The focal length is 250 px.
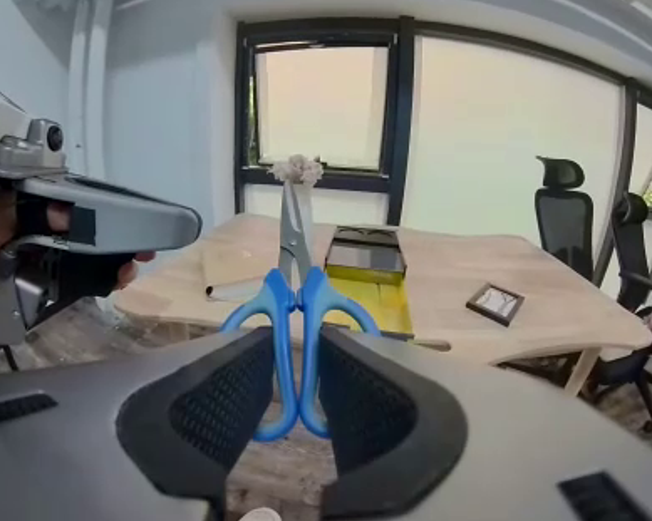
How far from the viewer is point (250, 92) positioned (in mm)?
1213

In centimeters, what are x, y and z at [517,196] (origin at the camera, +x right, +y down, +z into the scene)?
(114.9, -32.4, 131.3)

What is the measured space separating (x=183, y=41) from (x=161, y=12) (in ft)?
0.885

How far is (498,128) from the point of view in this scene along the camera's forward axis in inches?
45.98

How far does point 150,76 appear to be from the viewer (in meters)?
0.930

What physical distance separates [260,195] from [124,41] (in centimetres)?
129.7

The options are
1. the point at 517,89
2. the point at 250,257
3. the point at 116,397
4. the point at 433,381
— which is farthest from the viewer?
the point at 517,89

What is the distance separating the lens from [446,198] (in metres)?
1.368

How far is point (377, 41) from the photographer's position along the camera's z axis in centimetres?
99.7

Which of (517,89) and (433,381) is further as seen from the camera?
(517,89)

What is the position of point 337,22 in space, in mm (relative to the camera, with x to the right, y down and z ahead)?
(99, -1235, 972)

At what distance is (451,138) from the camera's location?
1.225 metres

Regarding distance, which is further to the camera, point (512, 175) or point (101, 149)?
point (512, 175)

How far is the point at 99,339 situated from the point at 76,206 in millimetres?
1700

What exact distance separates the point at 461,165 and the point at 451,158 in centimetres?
7.1

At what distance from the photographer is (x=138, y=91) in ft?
3.181

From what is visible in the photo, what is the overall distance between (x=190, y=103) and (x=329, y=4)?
0.864 meters

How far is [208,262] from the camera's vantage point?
0.625 m

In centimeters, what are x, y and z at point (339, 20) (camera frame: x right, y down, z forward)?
(10.9, -124.2, 96.6)

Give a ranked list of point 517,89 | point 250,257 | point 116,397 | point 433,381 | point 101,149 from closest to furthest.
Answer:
point 116,397 → point 433,381 → point 250,257 → point 101,149 → point 517,89

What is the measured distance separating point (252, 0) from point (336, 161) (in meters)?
1.023

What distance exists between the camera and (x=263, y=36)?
40.27 inches

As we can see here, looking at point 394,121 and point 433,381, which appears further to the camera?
point 394,121
